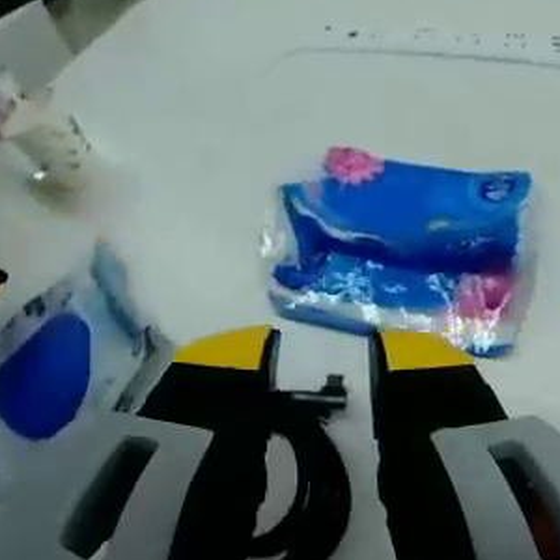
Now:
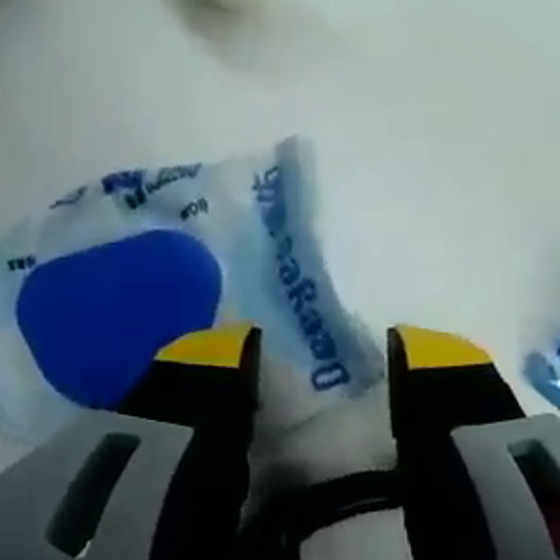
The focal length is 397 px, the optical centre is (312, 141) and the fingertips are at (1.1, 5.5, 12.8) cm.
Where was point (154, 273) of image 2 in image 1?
[56, 343]
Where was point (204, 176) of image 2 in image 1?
[68, 280]
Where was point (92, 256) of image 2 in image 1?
[25, 349]
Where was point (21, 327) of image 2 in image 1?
out of view
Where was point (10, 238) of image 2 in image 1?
out of view
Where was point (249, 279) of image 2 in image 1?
[102, 325]
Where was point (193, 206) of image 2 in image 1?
[66, 297]
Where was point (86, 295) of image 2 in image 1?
[27, 371]
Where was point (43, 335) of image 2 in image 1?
[10, 408]
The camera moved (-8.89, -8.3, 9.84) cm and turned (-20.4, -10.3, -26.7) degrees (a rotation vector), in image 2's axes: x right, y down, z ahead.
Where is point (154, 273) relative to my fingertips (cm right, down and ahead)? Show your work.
Match in image 1: (56, 343)
Lens distortion: significant, but it mostly cancels in the depth
With the camera's turn undone = (56, 343) rotated by (20.4, 10.3, 26.7) degrees = (134, 83)
Shift in y = 83 − 273 = -190 px
Pixels from centre = 83 − 141 = -58 px
Depth = (focal length × move down − pixels from centre × move ahead) ÷ shift = (397 × (-8.3) − (-58) × 9.84) ÷ (-190) = (-3295.1 − (-570.72)) ÷ (-190) = -2724.38 ÷ (-190) = 14.3 cm
Right of the camera ≈ -6.4 cm
Down from the camera ≈ 5.3 cm
From the fingertips = (right, down, depth) − fingertips = (-6.4, 5.3, 14.3) − (1.1, 5.5, 12.8) = (-7.5, -0.2, 1.5) cm
Between the fingers? no
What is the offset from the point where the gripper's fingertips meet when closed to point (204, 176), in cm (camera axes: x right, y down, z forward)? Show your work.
Match in image 1: (68, 280)
Lens distortion: significant, but it mostly cancels in the depth
With the camera's turn undone = (68, 280) rotated by (20.4, 10.3, 26.7) degrees = (157, 37)
Shift in y = 37 − 176 = -139 px
Pixels from centre = 37 − 141 = -104 px
Depth = (focal length × move down − pixels from centre × move ahead) ÷ shift = (397 × (-8.3) − (-104) × 9.84) ÷ (-139) = (-3295.1 − (-1023.36)) ÷ (-139) = -2271.74 ÷ (-139) = 16.3 cm
Right of the camera = (x − centre x) × depth ÷ focal length = (204 − 312) × 16.3 ÷ 397 = -4.4 cm
Down from the camera = (y − centre y) × depth ÷ focal length = (176 − 141) × 16.3 ÷ 397 = 1.4 cm
From the fingertips = (right, down, depth) − fingertips = (-4.4, 1.4, 16.3) − (1.1, 5.5, 12.8) = (-5.5, -4.1, 3.5) cm
Between the fingers? no
